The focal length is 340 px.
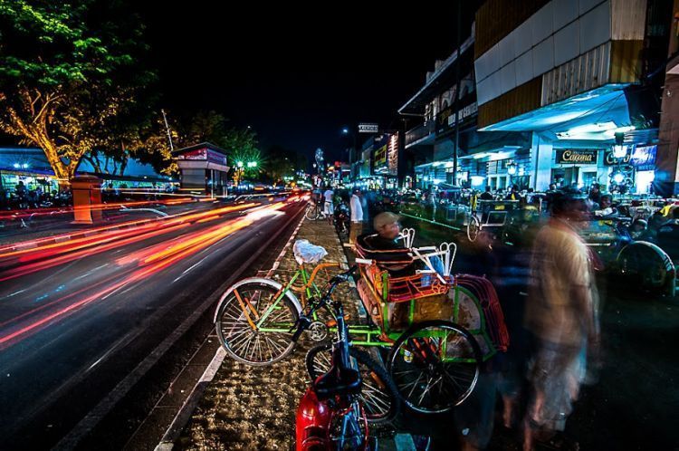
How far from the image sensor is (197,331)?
4938mm

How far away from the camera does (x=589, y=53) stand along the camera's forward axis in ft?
41.6

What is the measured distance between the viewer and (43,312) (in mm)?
5625

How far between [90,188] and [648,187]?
24.3 metres

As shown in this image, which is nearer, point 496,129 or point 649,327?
point 649,327

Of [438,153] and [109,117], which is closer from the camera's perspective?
[109,117]

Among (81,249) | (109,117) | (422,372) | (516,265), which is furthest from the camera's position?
(109,117)

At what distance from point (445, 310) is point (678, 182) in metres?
11.9

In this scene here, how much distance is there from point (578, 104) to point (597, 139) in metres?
7.50

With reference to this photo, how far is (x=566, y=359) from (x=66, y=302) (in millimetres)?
7521

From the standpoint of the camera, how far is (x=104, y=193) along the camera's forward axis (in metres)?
29.0

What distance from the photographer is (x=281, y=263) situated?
28.6 ft

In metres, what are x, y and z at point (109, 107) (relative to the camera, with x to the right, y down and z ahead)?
(-13.11, -6.72, 19.33)

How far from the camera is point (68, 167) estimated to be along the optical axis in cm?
1931

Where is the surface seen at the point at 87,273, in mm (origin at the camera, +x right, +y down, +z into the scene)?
(-6060, 1142, 8164)

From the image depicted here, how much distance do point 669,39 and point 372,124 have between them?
192ft

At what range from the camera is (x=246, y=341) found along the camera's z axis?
403cm

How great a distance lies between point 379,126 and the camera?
7156 centimetres

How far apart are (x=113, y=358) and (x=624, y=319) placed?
739 cm

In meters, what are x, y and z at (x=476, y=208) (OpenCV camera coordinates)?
(5.68, -0.69, 14.06)

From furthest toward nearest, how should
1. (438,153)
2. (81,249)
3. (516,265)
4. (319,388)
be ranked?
(438,153) → (81,249) → (516,265) → (319,388)

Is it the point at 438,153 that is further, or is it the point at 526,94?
the point at 438,153

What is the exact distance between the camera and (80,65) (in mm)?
16734
